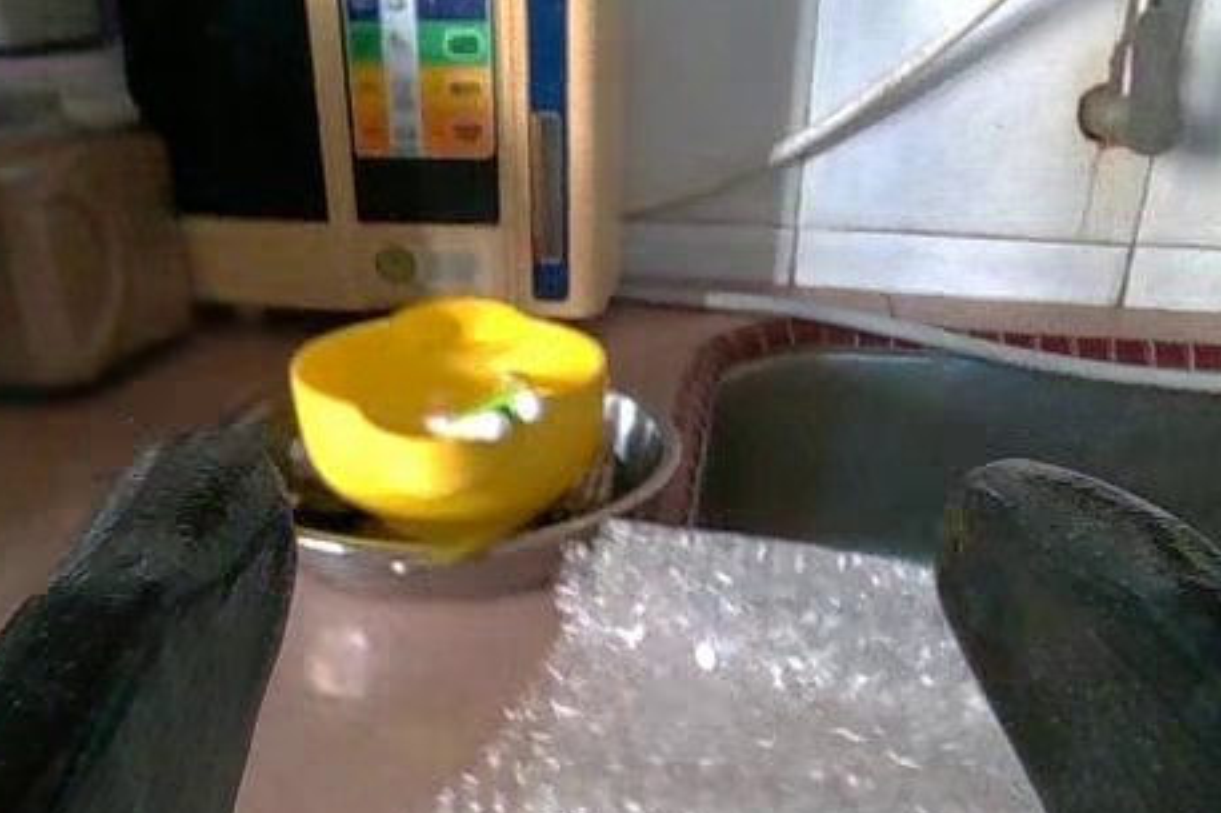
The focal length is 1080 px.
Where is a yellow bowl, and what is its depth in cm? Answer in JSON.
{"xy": [438, 358], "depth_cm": 42.9}
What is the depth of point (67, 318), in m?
0.470
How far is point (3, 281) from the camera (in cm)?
45.6
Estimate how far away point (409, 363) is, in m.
0.421
